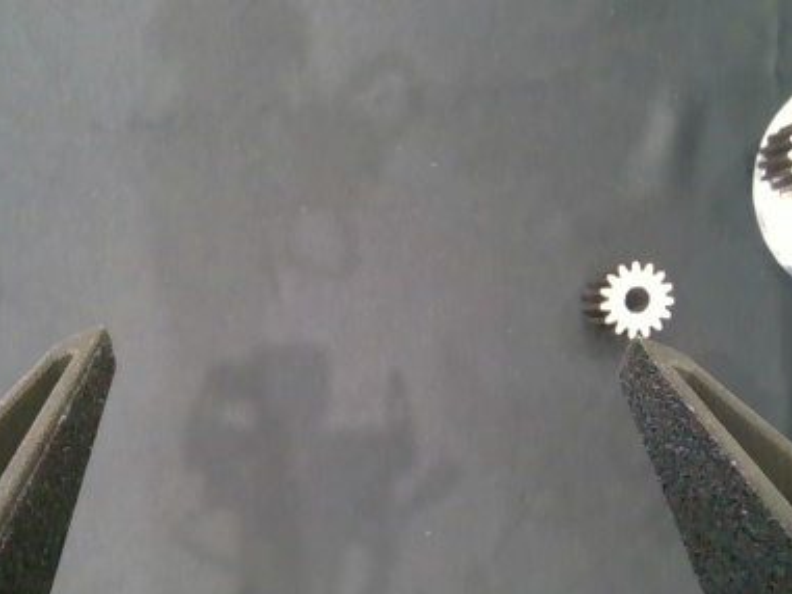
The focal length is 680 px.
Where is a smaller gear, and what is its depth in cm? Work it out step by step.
Pixel: (628, 300)
Edge pixels: (599, 323), (666, 281)
Size in the image = √((666 − 599)² + (323 − 281)²) = 79 px
Actual size ≈ 4.4 cm
Depth = focal length × actual size / size in the image = 680 × 4.4 / 79 = 37.9 cm
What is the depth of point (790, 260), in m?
0.397
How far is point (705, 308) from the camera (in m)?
0.402
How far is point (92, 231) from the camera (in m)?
0.384
